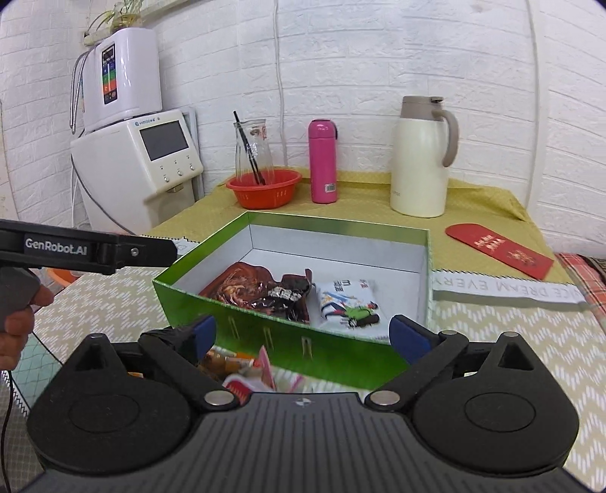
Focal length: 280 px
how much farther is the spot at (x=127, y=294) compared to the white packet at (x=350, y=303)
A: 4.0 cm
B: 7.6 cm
B
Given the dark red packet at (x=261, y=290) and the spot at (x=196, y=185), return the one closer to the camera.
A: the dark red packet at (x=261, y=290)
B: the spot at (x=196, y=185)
A
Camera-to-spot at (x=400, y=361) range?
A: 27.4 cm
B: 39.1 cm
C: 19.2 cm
C
